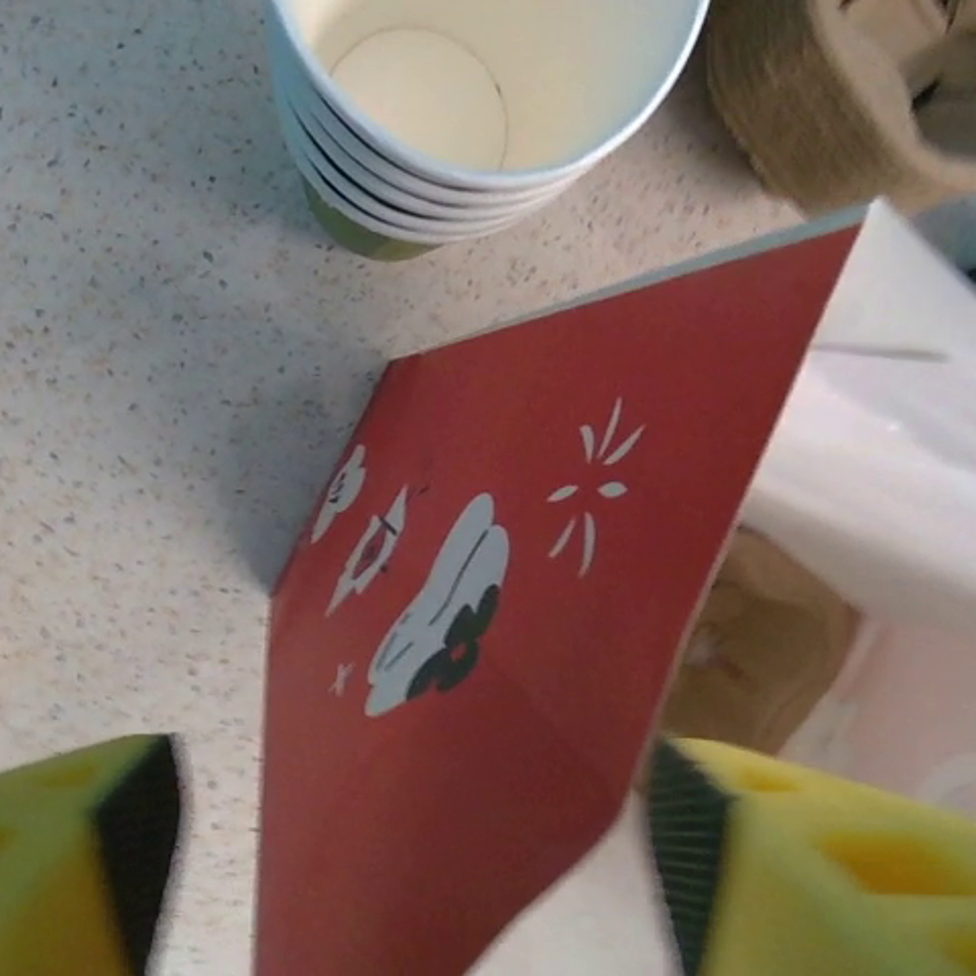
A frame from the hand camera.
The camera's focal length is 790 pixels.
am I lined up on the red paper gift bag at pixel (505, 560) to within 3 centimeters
yep
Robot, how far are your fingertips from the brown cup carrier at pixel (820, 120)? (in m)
0.262 meters
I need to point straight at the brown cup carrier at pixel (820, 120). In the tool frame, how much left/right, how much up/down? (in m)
0.131 meters to the right, 0.063 meters up
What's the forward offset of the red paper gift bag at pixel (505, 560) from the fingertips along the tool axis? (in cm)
3.7 centimeters
